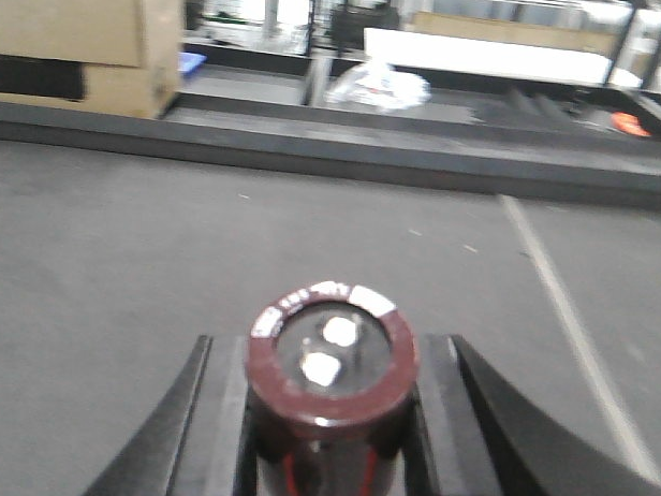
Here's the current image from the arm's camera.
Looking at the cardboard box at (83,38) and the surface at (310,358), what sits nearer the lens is the surface at (310,358).
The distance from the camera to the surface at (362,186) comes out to 0.996 m.
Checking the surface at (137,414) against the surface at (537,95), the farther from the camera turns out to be the surface at (537,95).
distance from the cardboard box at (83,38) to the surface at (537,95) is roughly 1.493 m
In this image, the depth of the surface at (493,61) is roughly 2.084 m.
